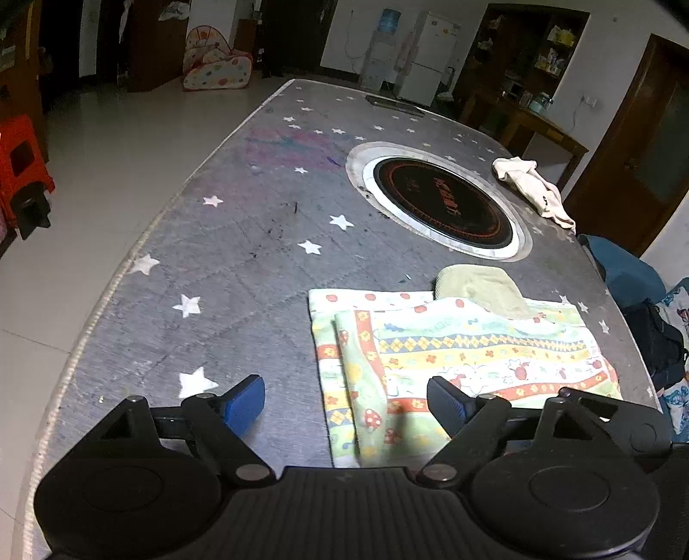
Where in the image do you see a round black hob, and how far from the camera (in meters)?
[439,203], 0.440 meters

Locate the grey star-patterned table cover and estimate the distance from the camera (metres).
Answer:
(207,267), 0.250 metres

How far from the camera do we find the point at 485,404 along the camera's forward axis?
95mm

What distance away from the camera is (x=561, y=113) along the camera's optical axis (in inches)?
77.37

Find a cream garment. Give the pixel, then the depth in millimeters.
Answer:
(534, 185), 550 millimeters

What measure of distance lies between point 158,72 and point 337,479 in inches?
158.12

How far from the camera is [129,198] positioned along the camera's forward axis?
4.091 feet

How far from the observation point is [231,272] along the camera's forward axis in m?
0.254

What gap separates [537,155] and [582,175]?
25.47 inches

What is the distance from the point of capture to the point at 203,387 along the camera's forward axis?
18.7cm

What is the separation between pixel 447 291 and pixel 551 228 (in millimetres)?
416

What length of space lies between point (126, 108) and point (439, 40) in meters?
3.826

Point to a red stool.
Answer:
[22,160]

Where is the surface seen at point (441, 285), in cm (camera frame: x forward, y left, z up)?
(28.8, -8.8, 1.6)

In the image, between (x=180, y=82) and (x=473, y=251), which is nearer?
(x=473, y=251)

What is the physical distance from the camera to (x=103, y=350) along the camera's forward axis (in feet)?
0.582

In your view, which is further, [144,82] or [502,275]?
[144,82]

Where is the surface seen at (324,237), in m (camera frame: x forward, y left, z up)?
(0.313, 0.022, 0.065)

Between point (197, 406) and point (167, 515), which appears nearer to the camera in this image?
point (167, 515)

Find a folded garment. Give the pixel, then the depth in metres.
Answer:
(452, 353), 0.224 metres

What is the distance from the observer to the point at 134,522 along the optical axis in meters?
0.037

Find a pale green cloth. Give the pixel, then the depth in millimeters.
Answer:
[478, 284], 302 millimeters

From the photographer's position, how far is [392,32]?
3.243 m
